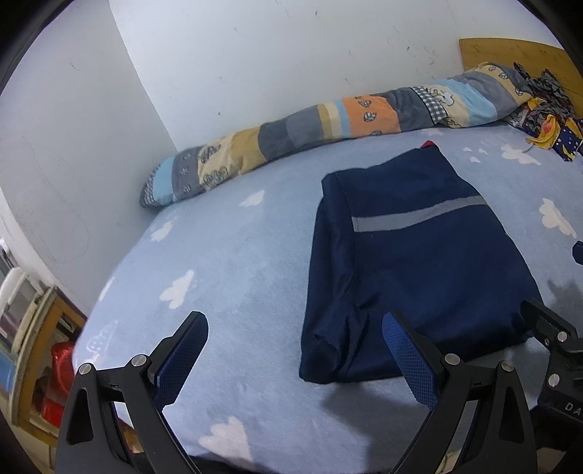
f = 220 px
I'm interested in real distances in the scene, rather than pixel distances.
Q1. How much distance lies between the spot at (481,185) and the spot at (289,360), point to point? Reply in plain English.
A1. Around 0.455 meters, point to point.

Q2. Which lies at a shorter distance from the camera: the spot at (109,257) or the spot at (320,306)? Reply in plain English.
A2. The closer one is the spot at (320,306).

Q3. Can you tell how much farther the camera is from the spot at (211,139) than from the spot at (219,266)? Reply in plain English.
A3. About 0.751 meters.

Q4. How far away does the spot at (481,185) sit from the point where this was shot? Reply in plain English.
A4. Roughly 0.317 meters from the viewpoint.

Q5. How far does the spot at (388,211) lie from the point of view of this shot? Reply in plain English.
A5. Around 0.283 meters.

